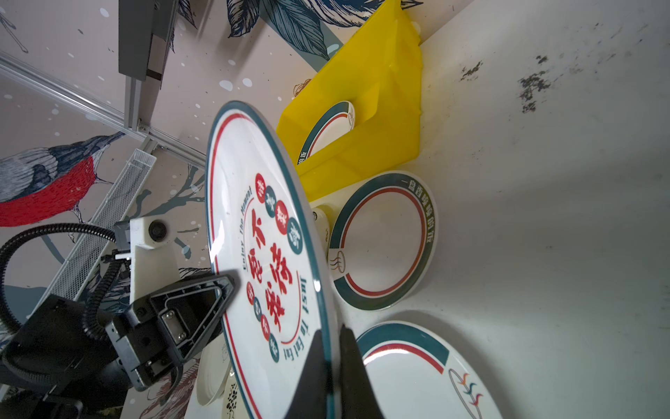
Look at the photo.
(1) Work out how far pixel (260, 91) is from pixel (470, 57). (Unit: cm) Round it. Format: JSON
Solution: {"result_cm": 47}
(2) Which is more close to camera, pixel (504, 399) or pixel (194, 78)? Format: JSON
Solution: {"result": "pixel (504, 399)"}
(3) I want to know how far pixel (128, 23) is from the camera. (Unit: cm) Round it. Format: JSON
Solution: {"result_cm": 32}
(4) What's the camera's distance to pixel (470, 57), in cm? Round it. Format: JSON
Solution: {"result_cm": 33}
(5) What's the range from the camera to pixel (260, 91), in cm? Round it. Format: JSON
Solution: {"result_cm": 60}
